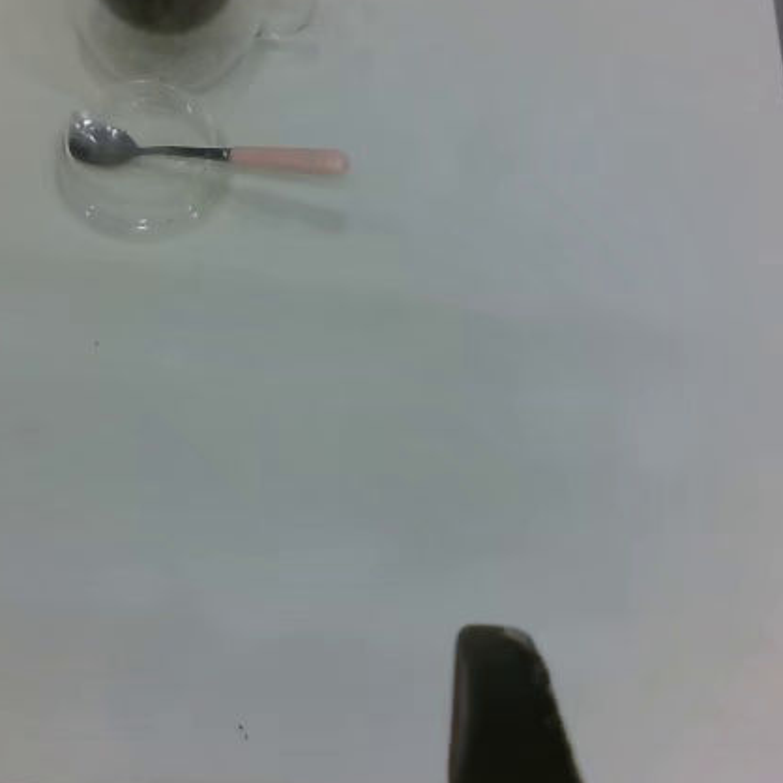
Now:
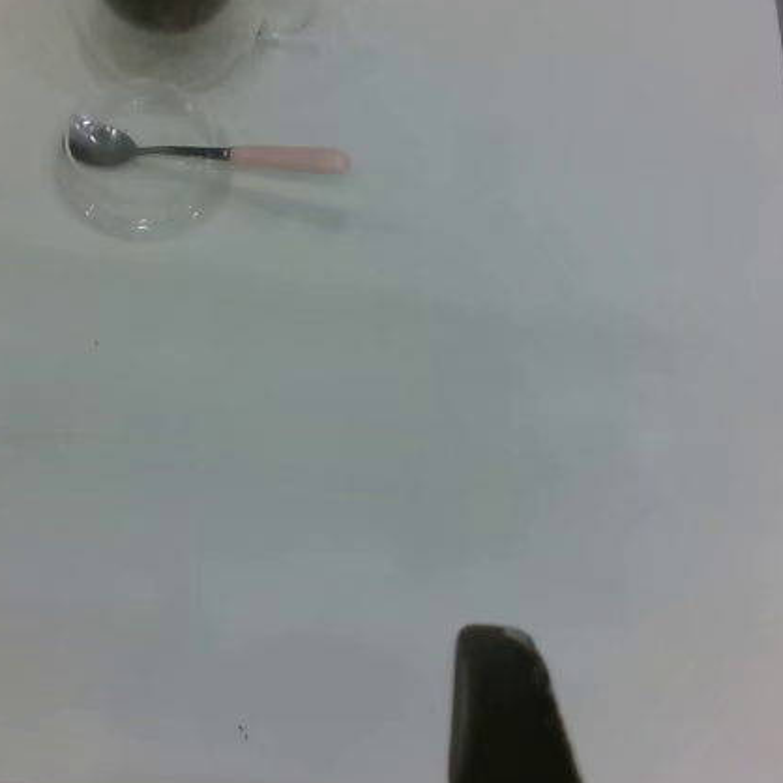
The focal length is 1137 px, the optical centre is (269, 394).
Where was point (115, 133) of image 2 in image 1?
[115, 134]
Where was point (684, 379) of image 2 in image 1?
[683, 379]
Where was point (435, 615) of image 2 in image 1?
[434, 615]
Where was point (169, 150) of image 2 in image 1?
[169, 151]
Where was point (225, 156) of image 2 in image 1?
[225, 157]
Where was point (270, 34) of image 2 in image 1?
[269, 35]
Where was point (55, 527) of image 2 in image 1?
[54, 527]
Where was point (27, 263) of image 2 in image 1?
[27, 263]
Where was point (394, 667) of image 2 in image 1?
[393, 667]
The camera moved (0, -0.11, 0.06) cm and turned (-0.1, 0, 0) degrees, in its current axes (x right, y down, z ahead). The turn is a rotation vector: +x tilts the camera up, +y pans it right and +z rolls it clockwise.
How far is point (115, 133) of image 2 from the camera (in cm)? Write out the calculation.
Same point in image 1: (115, 134)
Lens distortion: small
Without the rotation = (115, 134) rotated by (0.1, 0, 0) degrees = (115, 132)
Disparity in y = 132 - 133 = -1 px, too small to triangulate
Depth by eye: about 58.2 cm
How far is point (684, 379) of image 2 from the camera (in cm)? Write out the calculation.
Same point in image 1: (683, 379)
Lens distortion: small
Without the rotation = (683, 379) rotated by (0.1, 0, 0) degrees = (683, 377)
Disparity in y = 377 - 379 = -2 px, too small to triangulate
Depth by eye: about 53.7 cm
